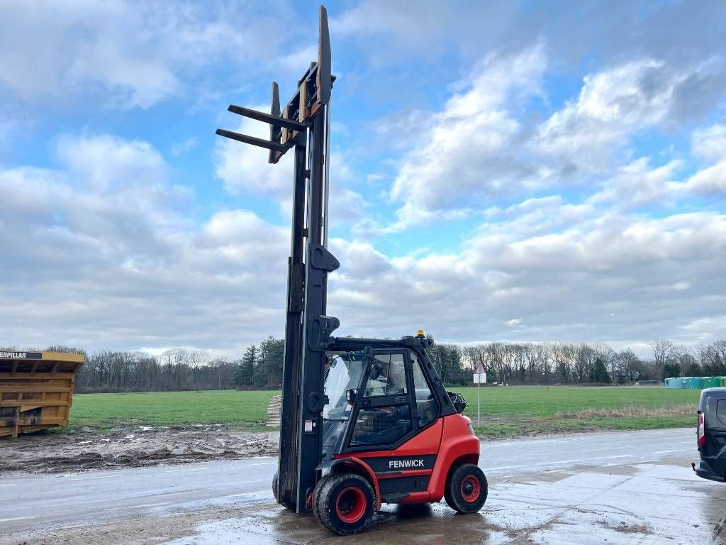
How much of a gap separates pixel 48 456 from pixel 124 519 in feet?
27.5

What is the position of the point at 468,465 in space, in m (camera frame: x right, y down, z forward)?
(1.37, 2.50, 8.02)

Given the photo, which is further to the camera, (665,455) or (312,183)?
(665,455)

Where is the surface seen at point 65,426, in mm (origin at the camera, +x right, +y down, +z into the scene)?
(-9569, 4962, 19906)

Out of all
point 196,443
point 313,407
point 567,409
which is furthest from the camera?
point 567,409

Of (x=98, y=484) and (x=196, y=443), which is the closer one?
(x=98, y=484)

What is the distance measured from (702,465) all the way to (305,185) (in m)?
7.19

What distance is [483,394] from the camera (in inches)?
2504

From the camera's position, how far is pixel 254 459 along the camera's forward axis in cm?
1524

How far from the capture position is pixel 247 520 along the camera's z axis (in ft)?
25.1

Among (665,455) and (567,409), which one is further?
(567,409)

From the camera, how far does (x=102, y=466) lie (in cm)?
1397

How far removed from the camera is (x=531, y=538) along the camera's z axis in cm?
678

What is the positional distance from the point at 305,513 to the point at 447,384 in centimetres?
250

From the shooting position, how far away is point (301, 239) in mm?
8016

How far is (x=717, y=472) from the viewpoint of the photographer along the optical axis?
8.99 metres

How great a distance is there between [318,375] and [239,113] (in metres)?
3.51

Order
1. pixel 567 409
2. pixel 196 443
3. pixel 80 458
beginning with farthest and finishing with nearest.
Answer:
1. pixel 567 409
2. pixel 196 443
3. pixel 80 458

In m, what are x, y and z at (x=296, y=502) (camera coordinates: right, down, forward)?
(-0.78, 2.70, 7.27)

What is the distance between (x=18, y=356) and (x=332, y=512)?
533 inches

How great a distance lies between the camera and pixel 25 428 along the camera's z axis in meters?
17.8

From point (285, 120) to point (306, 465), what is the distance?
14.6 ft

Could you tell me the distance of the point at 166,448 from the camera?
16.8 metres
